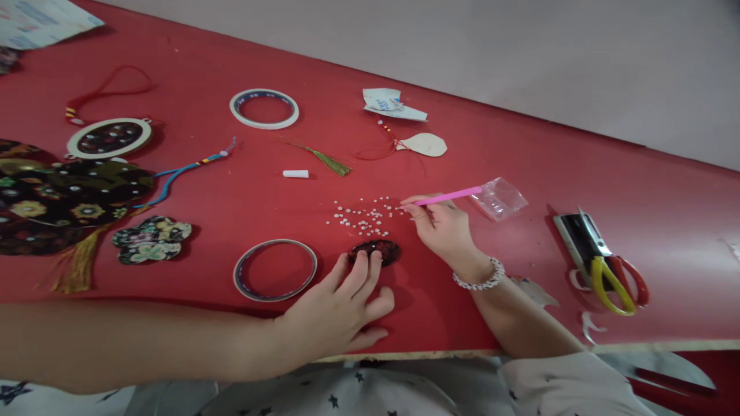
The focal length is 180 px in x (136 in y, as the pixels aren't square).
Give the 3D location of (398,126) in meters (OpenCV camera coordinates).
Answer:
(0.066, -0.193, 0.326)

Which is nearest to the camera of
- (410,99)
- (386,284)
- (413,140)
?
(386,284)

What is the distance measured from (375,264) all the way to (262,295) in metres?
0.131

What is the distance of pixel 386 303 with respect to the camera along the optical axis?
183 mm

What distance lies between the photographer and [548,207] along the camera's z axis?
0.352m

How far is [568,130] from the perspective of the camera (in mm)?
454

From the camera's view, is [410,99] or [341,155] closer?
[341,155]

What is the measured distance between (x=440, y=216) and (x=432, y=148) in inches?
7.71

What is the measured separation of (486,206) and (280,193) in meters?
0.328

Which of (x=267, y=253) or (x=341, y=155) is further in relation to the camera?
(x=341, y=155)

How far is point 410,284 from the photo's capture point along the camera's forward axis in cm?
23.9

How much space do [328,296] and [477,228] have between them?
26.2 cm

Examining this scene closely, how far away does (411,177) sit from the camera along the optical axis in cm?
29.7

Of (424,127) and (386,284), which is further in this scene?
(424,127)

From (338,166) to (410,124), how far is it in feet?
0.619

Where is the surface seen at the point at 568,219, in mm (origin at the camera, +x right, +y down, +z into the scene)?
(402, 31, 354)

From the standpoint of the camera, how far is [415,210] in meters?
0.227

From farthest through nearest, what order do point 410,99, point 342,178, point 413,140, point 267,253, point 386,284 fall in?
point 410,99, point 413,140, point 342,178, point 386,284, point 267,253

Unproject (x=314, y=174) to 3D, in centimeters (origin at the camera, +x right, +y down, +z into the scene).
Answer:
(-6.7, -6.2, 25.9)

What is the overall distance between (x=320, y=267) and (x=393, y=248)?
98 millimetres

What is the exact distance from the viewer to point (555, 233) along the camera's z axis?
1.090ft

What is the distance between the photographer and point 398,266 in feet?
0.799

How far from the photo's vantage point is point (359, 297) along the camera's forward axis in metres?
0.182
